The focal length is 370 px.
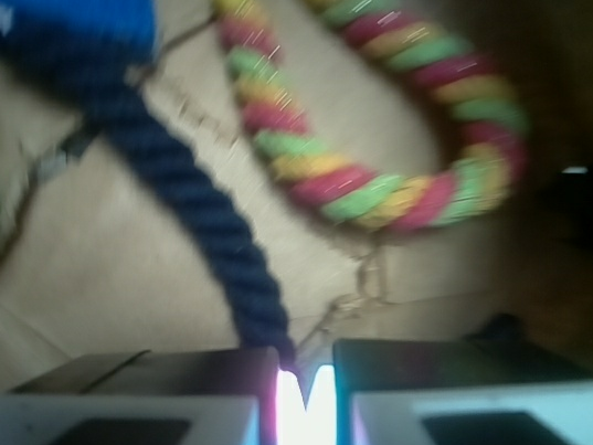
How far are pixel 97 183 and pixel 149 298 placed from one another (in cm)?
4.1

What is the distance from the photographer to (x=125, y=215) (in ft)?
0.39

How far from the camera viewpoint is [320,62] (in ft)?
0.47

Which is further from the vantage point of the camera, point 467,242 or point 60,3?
point 467,242

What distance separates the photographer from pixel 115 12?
10.4 cm

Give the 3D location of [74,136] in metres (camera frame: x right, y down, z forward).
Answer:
(-0.071, -0.028, 0.114)

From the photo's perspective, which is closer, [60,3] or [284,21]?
[60,3]

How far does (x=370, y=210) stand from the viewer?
0.392 feet

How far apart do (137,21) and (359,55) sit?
8.3 centimetres

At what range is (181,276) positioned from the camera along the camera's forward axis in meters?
0.12

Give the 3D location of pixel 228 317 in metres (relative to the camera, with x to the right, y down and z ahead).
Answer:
(-0.023, 0.032, 0.123)

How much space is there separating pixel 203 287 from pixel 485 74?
12.2 centimetres

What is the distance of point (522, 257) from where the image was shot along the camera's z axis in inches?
5.66

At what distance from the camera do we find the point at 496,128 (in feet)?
0.41

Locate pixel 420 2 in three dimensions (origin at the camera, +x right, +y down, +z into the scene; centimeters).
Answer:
(4.9, -8.7, 14.4)

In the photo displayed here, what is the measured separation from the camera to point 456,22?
0.458ft

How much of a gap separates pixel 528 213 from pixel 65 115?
0.568ft

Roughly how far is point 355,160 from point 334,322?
0.203 feet

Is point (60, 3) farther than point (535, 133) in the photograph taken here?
No

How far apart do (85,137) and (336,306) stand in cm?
10.2

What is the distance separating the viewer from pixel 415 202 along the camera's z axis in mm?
121
